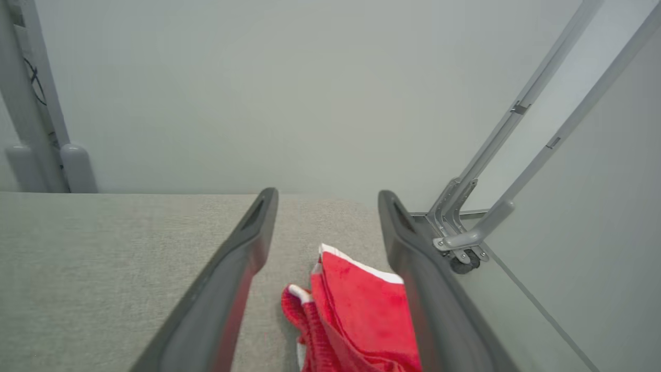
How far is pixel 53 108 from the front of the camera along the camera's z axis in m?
0.40

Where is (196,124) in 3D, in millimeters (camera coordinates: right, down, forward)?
(-253, -117, 479)

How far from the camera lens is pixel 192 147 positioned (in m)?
0.50

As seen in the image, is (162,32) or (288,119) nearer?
(162,32)

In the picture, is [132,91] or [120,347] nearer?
[120,347]

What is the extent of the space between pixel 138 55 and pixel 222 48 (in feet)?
0.42

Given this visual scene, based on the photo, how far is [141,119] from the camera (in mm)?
446

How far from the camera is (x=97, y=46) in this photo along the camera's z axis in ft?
1.21

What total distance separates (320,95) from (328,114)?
1.75 inches

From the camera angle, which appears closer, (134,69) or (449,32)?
(134,69)

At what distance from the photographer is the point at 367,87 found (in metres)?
0.53

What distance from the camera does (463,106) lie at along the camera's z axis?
0.62 metres

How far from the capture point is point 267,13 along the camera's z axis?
0.41 meters

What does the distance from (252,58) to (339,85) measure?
171 mm

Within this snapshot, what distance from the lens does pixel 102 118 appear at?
16.77 inches

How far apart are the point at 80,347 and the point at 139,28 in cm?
42.5

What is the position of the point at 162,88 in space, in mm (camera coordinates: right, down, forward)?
(-288, -167, 427)

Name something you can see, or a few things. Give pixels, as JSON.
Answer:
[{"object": "red garment", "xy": [363, 306]}]
